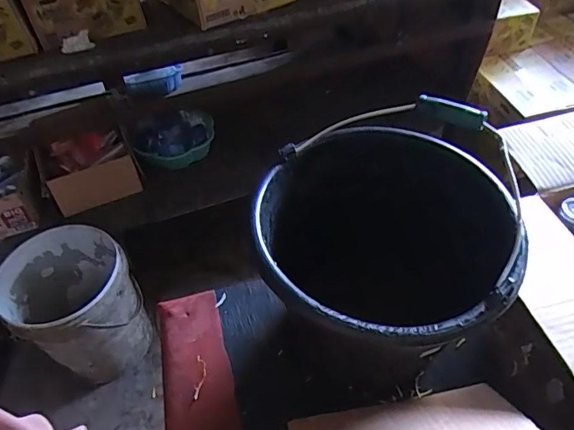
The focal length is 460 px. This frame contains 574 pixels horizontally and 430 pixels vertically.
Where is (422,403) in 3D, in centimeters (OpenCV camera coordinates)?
(15.0, 20.9, 51.0)

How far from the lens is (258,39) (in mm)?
1110

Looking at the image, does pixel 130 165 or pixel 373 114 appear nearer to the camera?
pixel 373 114

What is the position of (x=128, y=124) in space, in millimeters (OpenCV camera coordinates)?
(-465, -264, 1360)

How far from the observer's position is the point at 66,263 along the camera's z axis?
4.152 ft

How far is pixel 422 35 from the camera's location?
51.66 inches

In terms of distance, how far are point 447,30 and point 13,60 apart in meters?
1.10

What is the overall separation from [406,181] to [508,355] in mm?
261

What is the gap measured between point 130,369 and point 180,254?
1.190 feet

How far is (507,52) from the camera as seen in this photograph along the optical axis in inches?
65.11

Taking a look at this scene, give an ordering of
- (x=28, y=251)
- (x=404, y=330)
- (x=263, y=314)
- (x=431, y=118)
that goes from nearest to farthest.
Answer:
(x=404, y=330) < (x=431, y=118) < (x=263, y=314) < (x=28, y=251)

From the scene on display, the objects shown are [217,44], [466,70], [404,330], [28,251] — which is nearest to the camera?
[404,330]

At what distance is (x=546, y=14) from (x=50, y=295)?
2082 millimetres

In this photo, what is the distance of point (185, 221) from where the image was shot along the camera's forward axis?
1.42 m

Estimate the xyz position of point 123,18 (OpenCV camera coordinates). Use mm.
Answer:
(-363, -435, 1036)

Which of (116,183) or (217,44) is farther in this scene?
(116,183)

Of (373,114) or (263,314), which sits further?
(263,314)

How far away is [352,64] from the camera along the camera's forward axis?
4.294ft

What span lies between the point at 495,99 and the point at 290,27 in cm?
80.4

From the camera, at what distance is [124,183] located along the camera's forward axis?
1324 millimetres

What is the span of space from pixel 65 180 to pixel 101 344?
1.502 ft

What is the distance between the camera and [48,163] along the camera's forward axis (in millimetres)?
1351

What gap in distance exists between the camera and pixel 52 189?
1266mm
